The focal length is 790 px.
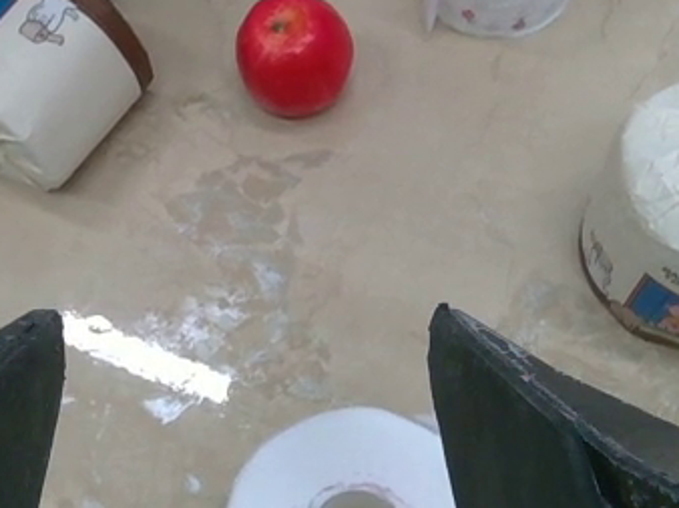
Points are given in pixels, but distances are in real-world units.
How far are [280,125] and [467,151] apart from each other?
0.414ft

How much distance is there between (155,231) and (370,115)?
16.5cm

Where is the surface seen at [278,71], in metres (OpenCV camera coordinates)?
(-0.039, -0.114, 0.490)

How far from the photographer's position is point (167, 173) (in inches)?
20.94

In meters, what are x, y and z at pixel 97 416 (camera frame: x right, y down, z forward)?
(-0.145, 0.097, 0.463)

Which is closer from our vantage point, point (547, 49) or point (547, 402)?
point (547, 402)

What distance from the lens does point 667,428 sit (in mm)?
94

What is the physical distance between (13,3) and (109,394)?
25.0 centimetres

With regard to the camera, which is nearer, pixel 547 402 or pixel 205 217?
pixel 547 402

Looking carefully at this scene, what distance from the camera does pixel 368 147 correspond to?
1.738ft

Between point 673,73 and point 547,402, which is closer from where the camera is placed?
point 547,402

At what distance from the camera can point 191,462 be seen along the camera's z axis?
0.448m

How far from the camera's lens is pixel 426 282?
48.6 centimetres

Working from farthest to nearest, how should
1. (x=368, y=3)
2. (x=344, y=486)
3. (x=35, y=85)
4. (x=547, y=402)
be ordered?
(x=368, y=3), (x=35, y=85), (x=344, y=486), (x=547, y=402)

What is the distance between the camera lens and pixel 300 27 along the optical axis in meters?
0.488

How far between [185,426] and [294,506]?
15.1 centimetres

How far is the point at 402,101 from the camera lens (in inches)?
21.39

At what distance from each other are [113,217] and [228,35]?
0.167 m

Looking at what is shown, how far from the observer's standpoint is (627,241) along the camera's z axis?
0.400m

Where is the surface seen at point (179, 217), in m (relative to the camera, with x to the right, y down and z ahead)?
(-0.106, -0.024, 0.516)

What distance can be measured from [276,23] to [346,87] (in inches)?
3.19

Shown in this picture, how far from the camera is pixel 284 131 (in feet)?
1.769

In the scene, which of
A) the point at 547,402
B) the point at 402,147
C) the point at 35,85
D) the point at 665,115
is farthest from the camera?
the point at 402,147
